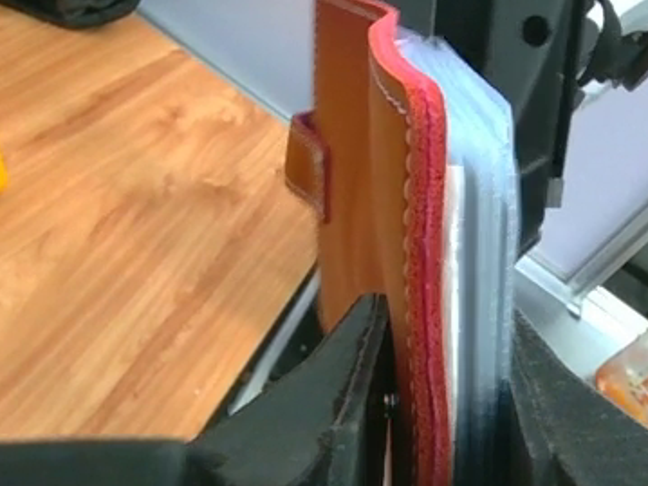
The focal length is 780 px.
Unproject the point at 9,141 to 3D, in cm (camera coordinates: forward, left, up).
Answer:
(69.5, 25.7, 8.6)

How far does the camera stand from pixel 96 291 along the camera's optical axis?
2.093 feet

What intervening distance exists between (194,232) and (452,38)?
0.539 meters

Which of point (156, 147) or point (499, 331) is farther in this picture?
point (156, 147)

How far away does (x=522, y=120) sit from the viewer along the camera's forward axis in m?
0.196

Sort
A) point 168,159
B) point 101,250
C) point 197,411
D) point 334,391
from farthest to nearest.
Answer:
1. point 168,159
2. point 101,250
3. point 197,411
4. point 334,391

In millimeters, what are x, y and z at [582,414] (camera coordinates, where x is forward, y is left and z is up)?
(86, -29, -19)

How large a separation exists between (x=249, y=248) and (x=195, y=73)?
0.797ft

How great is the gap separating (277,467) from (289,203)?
74.8 centimetres

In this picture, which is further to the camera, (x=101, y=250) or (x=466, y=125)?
(x=101, y=250)

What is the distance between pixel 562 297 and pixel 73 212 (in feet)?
1.899

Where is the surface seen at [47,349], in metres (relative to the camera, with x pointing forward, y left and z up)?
(0.589, 0.190, -0.074)

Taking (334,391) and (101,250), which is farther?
(101,250)

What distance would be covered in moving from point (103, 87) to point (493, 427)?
747 millimetres

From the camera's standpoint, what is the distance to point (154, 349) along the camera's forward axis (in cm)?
63.0

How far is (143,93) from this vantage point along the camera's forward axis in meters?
0.816

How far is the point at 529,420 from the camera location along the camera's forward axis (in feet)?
0.285

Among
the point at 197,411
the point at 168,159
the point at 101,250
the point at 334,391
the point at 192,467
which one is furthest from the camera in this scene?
the point at 168,159

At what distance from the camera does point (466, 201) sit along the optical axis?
10.4 cm

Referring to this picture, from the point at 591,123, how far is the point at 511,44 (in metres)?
0.715

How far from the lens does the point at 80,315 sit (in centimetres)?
61.8

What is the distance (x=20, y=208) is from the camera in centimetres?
65.6

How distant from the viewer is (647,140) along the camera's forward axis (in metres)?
0.839
